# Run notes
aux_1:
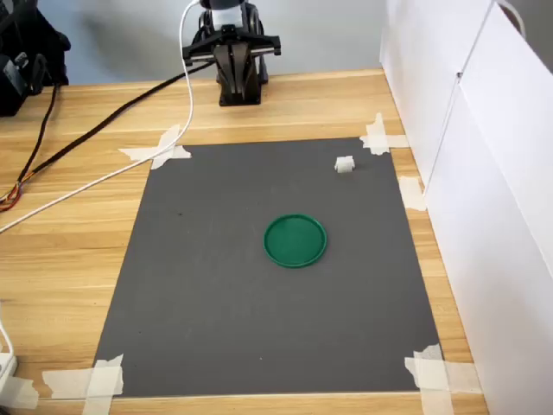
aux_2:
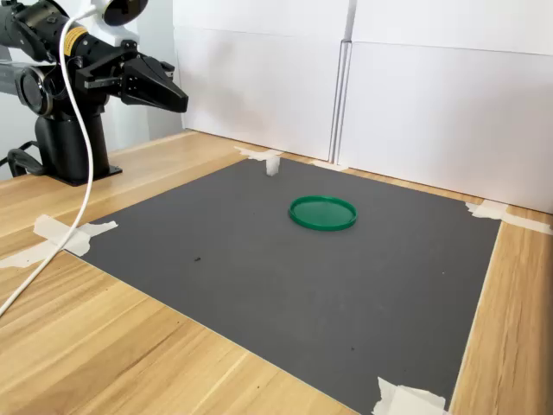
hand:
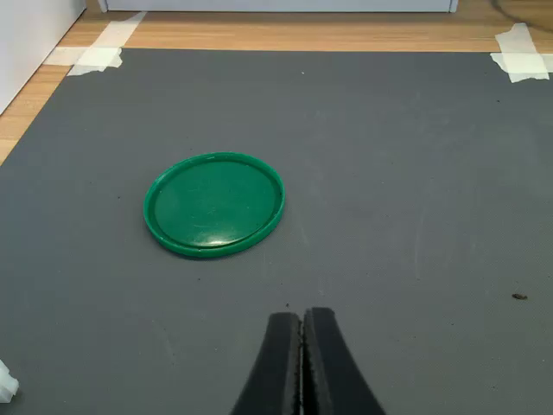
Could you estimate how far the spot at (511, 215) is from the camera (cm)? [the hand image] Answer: 31.8 centimetres
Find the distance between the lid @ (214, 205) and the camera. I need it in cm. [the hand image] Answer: 32.7 centimetres
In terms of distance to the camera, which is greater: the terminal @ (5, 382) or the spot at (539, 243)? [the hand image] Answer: The spot at (539, 243)
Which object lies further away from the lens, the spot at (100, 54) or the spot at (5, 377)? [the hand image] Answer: The spot at (100, 54)
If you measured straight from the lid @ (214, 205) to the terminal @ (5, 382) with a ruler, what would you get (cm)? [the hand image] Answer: 14.5 centimetres
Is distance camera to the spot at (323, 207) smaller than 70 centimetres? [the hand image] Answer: Yes
